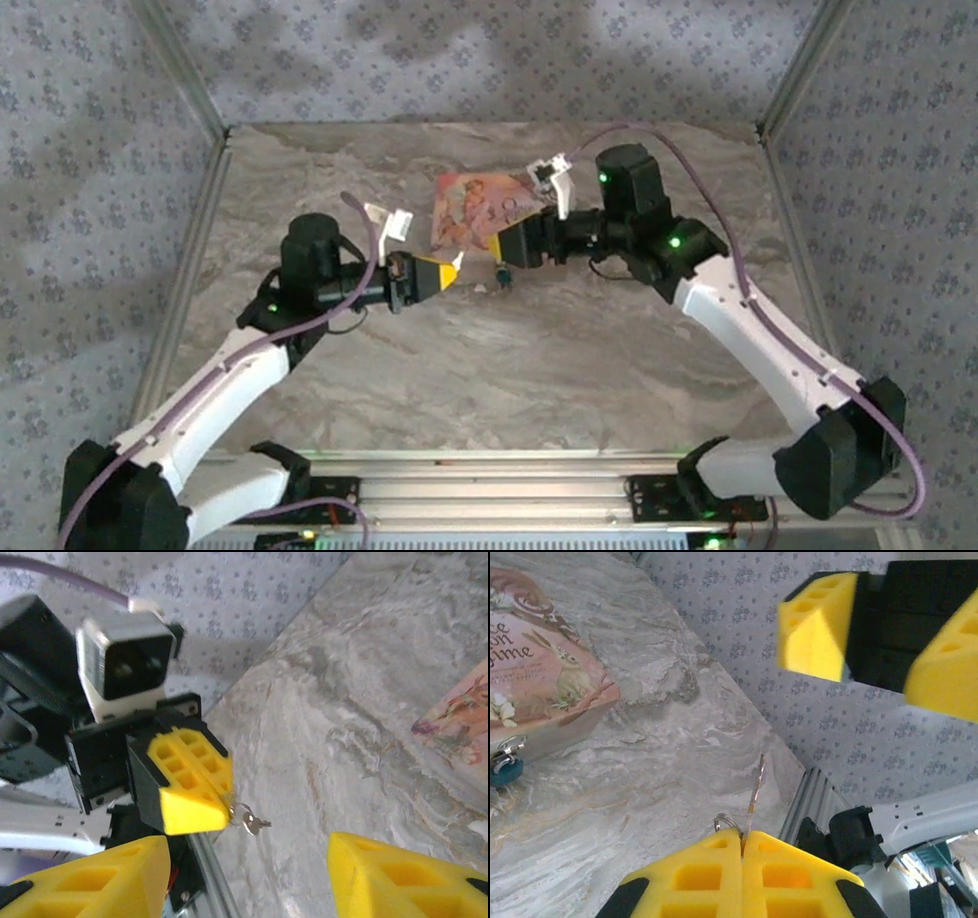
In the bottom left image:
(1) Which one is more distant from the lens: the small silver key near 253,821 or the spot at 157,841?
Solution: The small silver key near 253,821
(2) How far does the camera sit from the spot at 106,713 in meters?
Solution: Around 0.187 metres
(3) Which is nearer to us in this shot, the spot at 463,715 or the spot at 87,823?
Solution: The spot at 463,715
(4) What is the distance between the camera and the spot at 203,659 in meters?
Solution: Around 0.715 metres
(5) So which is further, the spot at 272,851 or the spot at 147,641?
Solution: The spot at 272,851
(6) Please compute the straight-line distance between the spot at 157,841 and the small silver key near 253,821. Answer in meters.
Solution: Around 0.088 metres
